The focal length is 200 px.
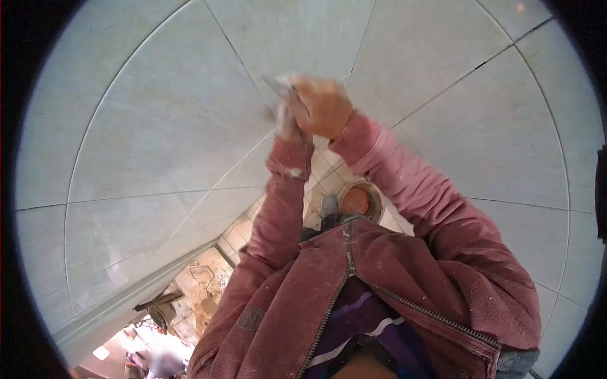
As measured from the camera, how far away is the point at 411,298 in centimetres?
15.1

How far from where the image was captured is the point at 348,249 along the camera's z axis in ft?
0.94

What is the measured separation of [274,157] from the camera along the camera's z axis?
333mm

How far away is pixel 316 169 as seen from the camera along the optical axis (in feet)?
3.95

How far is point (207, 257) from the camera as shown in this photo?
1.17m

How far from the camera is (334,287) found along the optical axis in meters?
0.21

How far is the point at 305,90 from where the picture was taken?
0.20 metres

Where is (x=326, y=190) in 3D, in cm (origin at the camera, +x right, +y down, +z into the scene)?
(8.5, -2.4, 121.1)

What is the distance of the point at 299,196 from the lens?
33.8 cm

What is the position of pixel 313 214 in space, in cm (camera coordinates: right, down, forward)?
(-0.1, 12.6, 120.2)

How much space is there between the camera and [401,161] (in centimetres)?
23.7

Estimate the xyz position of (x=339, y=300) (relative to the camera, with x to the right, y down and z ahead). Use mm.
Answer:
(31, 124, 202)

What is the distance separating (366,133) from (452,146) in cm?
24.2
